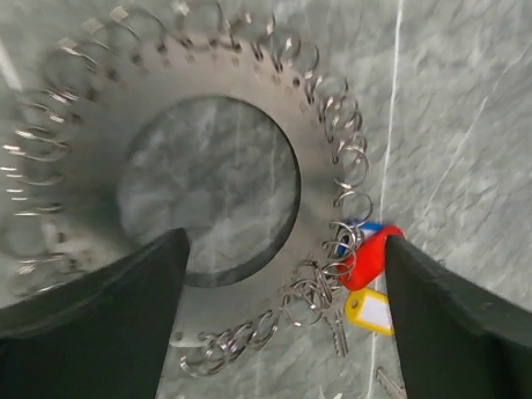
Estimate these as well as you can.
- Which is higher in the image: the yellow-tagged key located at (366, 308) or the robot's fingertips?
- the robot's fingertips
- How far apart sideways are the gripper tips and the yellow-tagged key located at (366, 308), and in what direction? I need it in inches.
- right: 1.7 inches
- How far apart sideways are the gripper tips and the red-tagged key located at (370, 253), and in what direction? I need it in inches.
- right: 1.7 inches
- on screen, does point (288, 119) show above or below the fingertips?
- above
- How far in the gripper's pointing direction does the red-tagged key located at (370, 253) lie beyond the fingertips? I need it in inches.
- 2.1 inches
